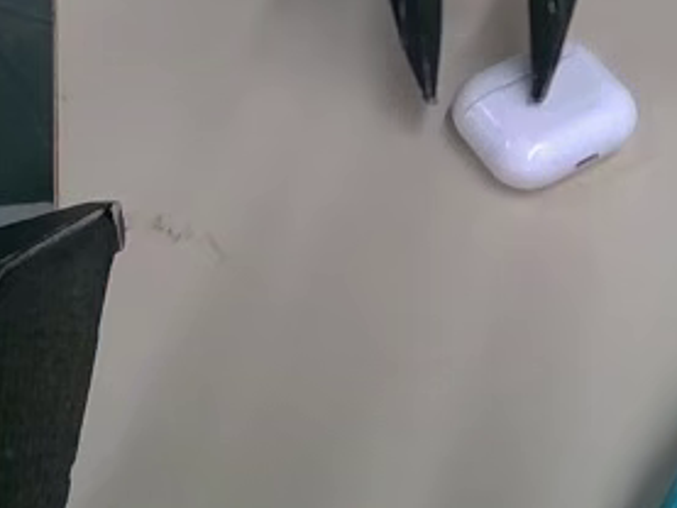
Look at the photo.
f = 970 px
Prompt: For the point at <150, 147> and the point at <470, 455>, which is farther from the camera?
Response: the point at <150, 147>

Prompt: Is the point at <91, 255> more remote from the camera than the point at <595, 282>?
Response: no

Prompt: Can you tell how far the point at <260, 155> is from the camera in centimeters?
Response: 31.8 cm

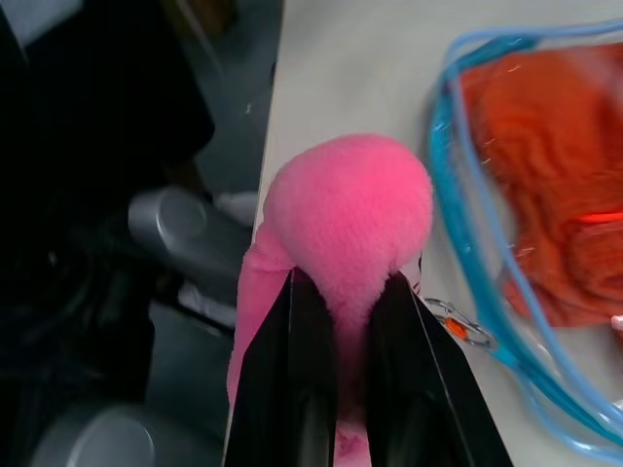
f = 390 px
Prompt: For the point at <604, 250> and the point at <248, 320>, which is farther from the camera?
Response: the point at <604, 250>

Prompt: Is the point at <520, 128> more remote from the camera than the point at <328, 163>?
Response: yes

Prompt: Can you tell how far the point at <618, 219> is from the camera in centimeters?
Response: 17.7 cm

